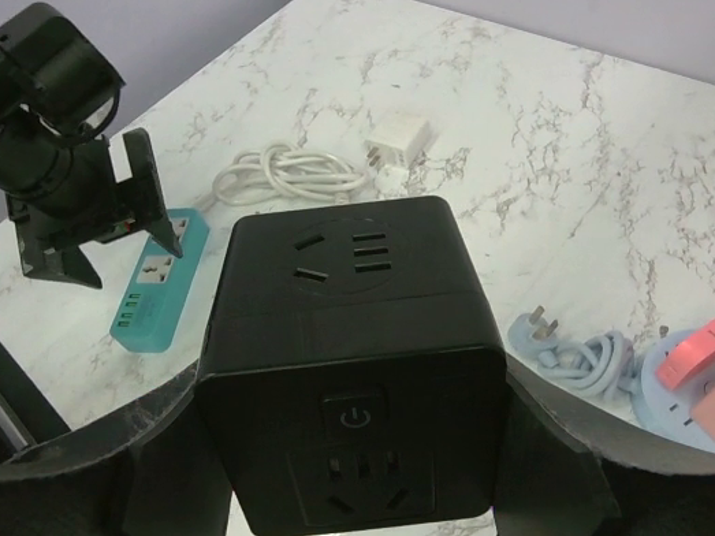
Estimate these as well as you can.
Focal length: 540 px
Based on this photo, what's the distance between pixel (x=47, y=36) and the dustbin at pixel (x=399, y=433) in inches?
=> No dustbin in view
Give the pixel coordinates of a black cube socket.
=> (x=350, y=358)
